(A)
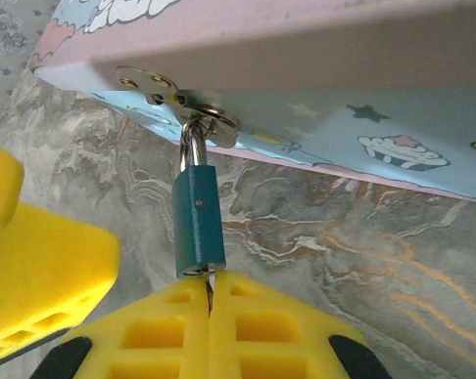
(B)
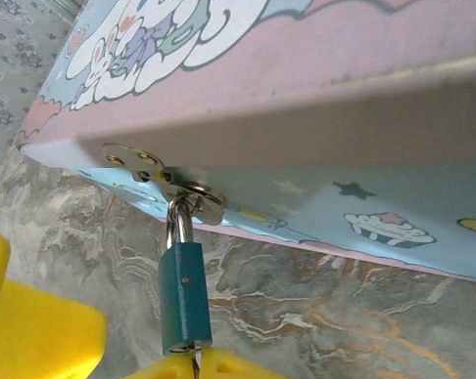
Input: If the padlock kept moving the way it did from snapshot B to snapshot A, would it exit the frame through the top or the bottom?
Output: The top.
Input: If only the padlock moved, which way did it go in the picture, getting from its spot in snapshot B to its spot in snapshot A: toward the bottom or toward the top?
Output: Toward the top.
